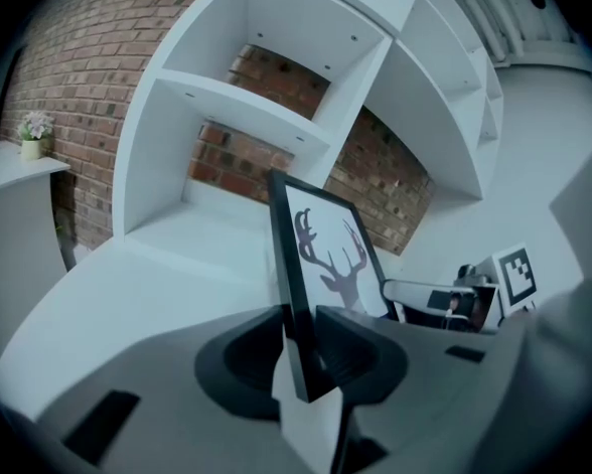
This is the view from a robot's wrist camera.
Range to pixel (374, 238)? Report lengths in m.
roughly 0.713 metres
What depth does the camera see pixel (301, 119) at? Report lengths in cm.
roughly 16.1 centimetres
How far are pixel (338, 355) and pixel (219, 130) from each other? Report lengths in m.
roughly 0.553 metres
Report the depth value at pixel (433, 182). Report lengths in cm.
roughly 66.0 centimetres
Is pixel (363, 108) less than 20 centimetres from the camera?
no
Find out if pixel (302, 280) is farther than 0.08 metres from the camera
yes
